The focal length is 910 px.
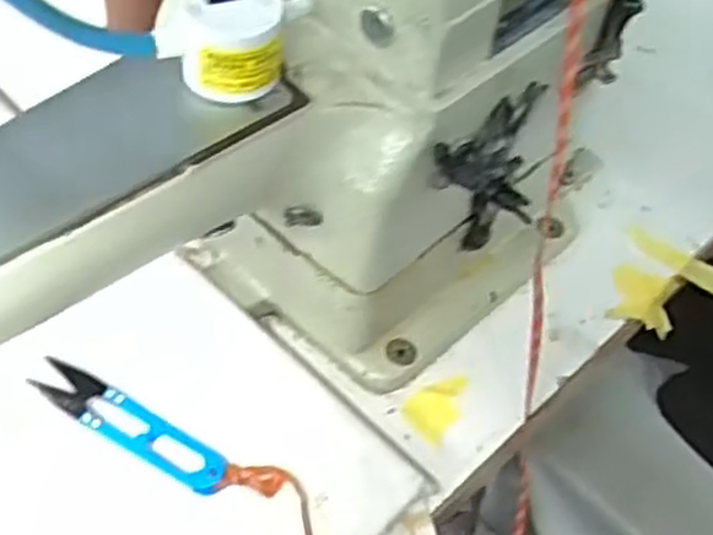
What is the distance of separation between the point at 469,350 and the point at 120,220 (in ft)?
0.70

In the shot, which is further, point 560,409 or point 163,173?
point 560,409

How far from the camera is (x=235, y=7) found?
0.32 meters

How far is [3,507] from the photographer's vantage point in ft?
1.21

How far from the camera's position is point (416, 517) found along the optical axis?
15.97 inches

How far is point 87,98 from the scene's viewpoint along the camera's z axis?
0.33 metres

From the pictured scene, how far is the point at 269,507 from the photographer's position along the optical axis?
1.228 ft

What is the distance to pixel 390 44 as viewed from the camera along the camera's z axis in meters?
0.34

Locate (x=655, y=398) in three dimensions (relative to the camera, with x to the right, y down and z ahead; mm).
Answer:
(223, 97, 684)

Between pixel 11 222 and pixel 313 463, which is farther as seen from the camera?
pixel 313 463

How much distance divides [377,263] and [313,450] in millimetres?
86

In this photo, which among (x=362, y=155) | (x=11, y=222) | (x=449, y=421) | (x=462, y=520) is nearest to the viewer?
(x=11, y=222)

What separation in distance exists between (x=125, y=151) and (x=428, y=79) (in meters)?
0.11

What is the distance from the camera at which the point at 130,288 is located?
1.425 ft

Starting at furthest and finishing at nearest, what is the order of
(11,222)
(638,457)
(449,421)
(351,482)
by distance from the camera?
(638,457)
(449,421)
(351,482)
(11,222)

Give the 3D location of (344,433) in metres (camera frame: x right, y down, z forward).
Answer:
(-0.005, 0.073, 0.399)

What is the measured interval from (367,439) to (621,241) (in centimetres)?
20.7

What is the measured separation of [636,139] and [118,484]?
1.471 feet

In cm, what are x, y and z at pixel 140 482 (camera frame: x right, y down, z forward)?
(-9.0, 9.0, 37.8)

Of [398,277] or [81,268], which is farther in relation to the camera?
[398,277]

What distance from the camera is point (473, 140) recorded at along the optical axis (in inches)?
14.62

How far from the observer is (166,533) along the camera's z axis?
36.6cm

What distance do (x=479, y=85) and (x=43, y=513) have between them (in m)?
0.24
